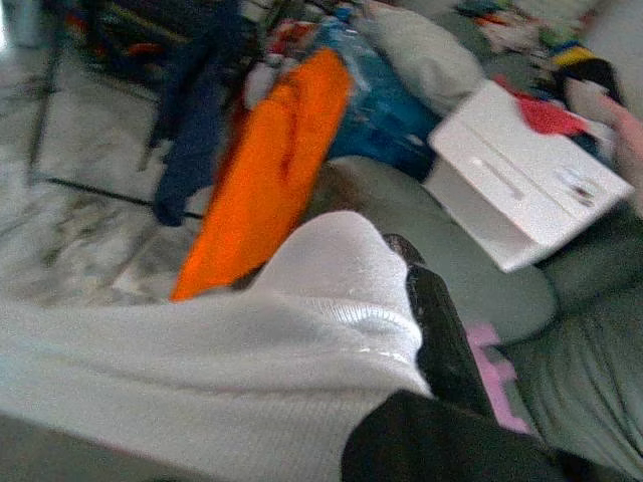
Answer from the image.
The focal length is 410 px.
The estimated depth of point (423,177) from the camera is 106 cm.
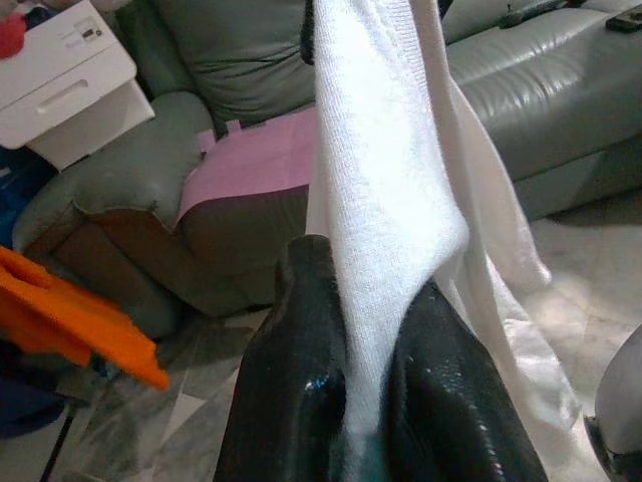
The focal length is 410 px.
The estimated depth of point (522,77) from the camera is 86 cm.
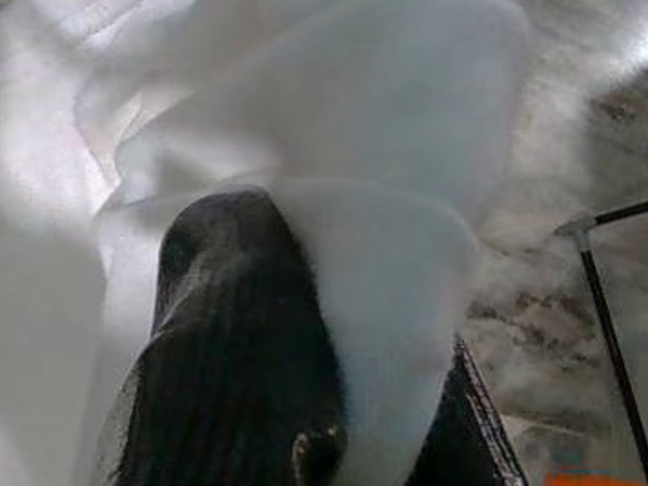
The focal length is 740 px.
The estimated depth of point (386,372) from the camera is 6 cm.
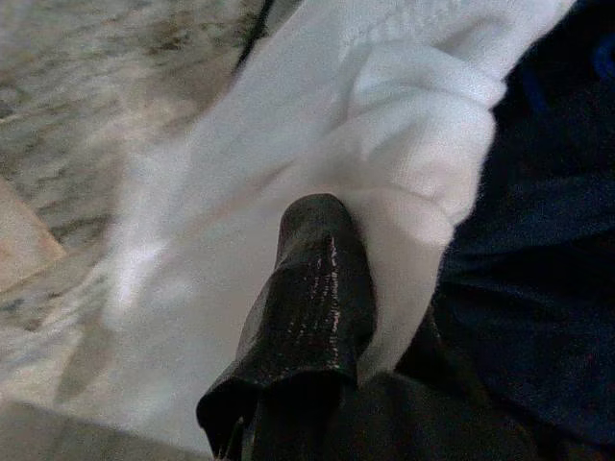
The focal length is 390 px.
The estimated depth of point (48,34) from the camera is 86 cm.
